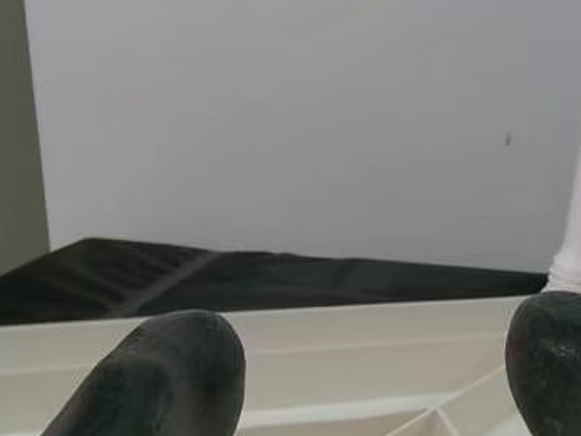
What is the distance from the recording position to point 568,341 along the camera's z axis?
83 millimetres

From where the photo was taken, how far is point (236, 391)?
101 millimetres

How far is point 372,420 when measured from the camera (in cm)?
27.1

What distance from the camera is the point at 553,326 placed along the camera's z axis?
0.09 meters

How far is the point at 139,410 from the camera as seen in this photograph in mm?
68

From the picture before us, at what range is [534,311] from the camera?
0.10 m
